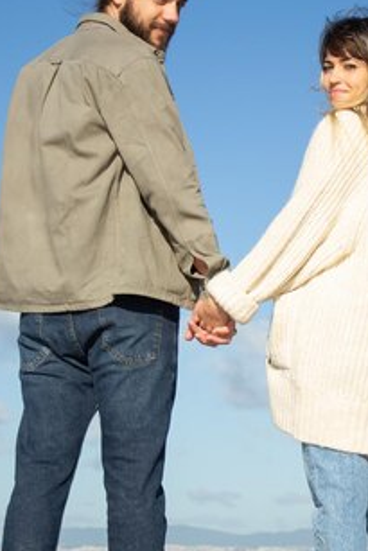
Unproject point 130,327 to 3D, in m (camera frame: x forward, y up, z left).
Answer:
(3.95, -0.15, 0.15)

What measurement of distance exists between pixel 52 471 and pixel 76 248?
0.66 meters

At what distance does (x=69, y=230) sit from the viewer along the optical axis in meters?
4.05

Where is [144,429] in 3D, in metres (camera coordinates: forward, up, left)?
(3.92, -0.43, 0.11)

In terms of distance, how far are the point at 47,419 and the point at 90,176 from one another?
72 centimetres

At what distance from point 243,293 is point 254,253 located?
135 millimetres

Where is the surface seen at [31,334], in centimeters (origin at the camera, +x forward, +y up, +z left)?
(413, -17, 45)

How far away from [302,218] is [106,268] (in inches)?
25.9

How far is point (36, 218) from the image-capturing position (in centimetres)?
415

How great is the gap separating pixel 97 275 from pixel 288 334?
2.14ft

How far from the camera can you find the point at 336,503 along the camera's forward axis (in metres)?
4.19

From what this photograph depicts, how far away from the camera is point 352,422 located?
13.7ft

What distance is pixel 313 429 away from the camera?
13.7ft

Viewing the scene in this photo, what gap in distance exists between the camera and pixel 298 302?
428cm

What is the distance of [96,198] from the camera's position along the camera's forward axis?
4.05m

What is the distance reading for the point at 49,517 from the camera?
162 inches

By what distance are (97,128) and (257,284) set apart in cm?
67

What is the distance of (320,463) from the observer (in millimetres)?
4230
